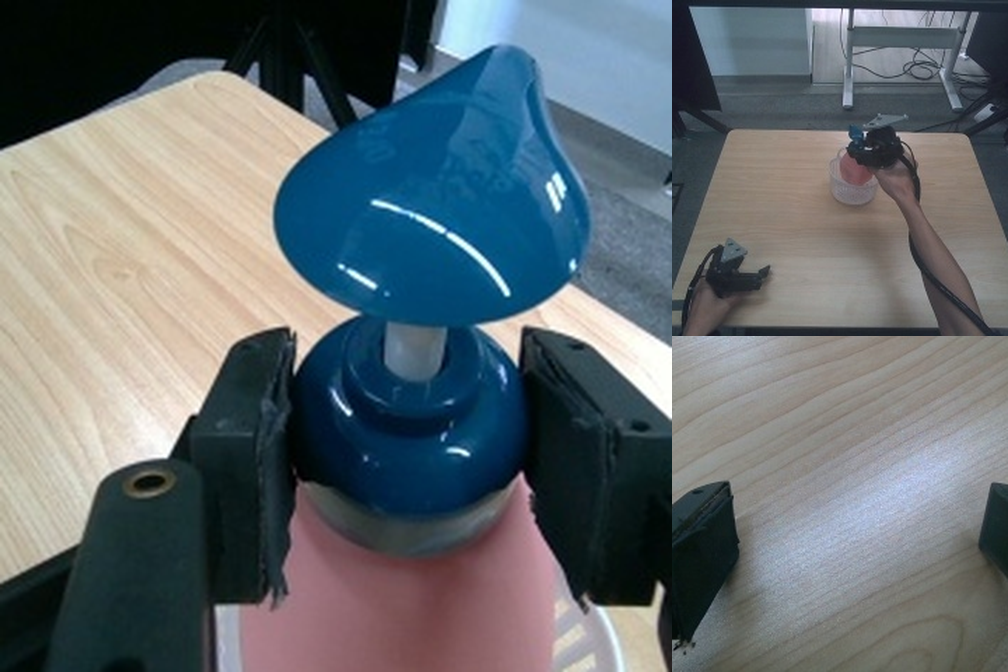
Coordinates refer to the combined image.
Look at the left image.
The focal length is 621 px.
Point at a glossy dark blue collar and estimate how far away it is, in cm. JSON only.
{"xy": [405, 420], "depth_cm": 7.5}
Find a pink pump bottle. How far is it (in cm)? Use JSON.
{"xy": [397, 604], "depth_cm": 8.9}
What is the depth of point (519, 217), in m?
0.058
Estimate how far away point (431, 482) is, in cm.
7.8
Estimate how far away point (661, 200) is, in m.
1.475
